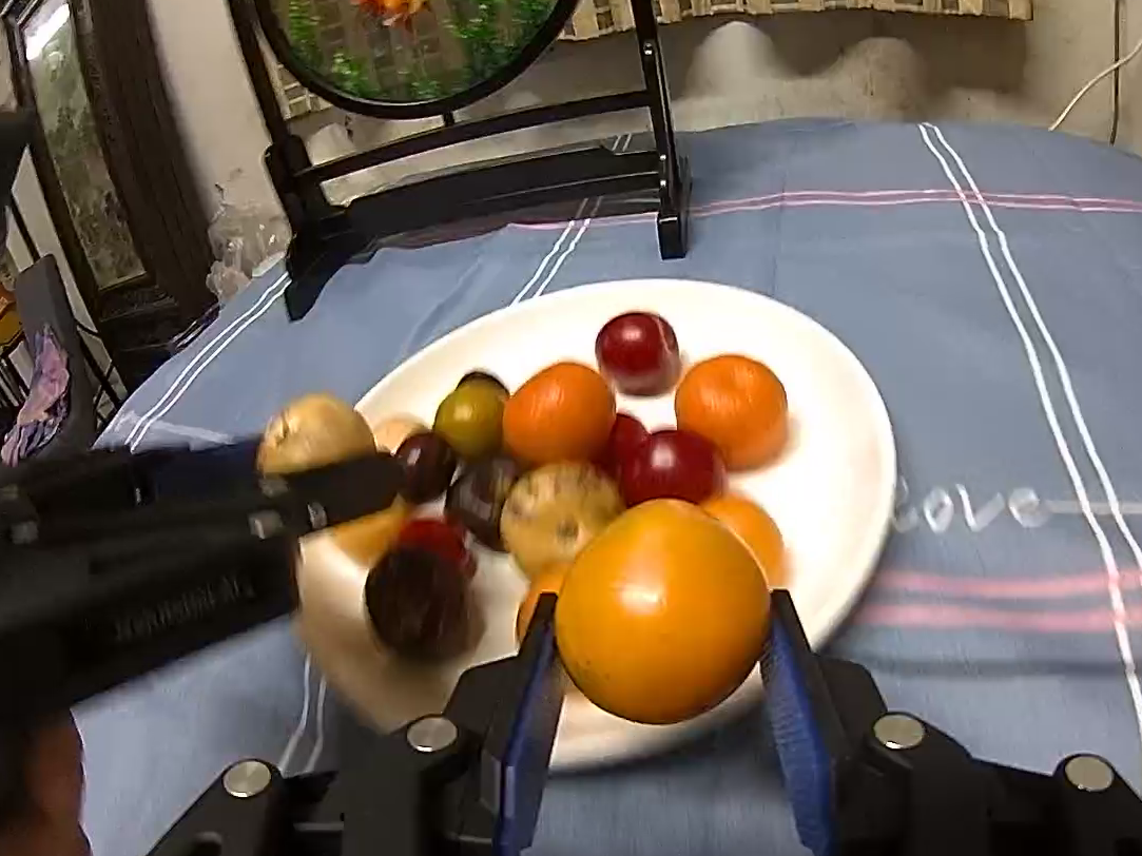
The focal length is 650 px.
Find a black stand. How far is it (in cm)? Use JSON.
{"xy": [487, 191], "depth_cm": 49.4}
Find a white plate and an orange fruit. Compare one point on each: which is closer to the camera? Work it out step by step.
White plate: pixel (847, 413), depth: about 25.4 cm
Orange fruit: pixel (662, 608), depth: about 10.1 cm
Depths: 10.1 < 25.4
Closer: orange fruit
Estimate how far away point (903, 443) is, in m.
0.266
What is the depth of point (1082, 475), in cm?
22.9
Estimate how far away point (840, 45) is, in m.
0.893
